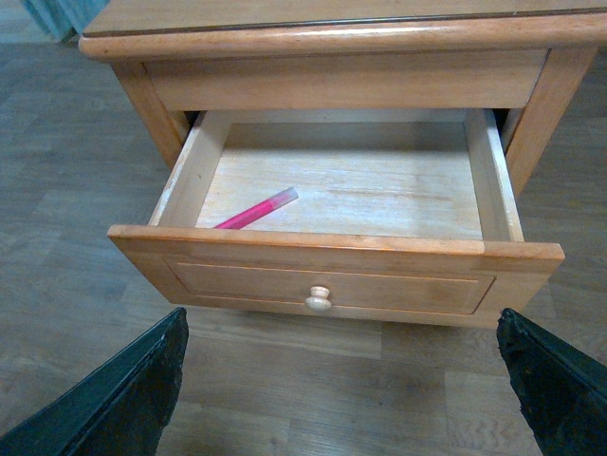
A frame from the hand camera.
- Nearer to camera: the open drawer at (333, 275), or the pink marker at (253, 210)?
= open drawer
- The spot at (210, 275) — depth? In centimetres, please. Just the number.
= 36.3
- What distance separates the spot at (269, 299) from the camera? In centimetres, please. Just the number.
= 39.2
- What is the distance between the camera and the spot at (52, 371)? In centimetres, please. Just the number.
= 69.1
- Depth of the spot at (83, 329) from the viewer? In centimetres, please. Just the number.
= 73.2
- For this image, determine the depth of the spot at (244, 275). In centimetres, please. Just the number.
= 35.4
- What's the camera depth reading for the spot at (584, 372)? In centimetres, please. Just the number.
= 7.3
- At what distance from the camera does the spot at (137, 77) appear? In centimetres, please. Just the number.
= 38.6
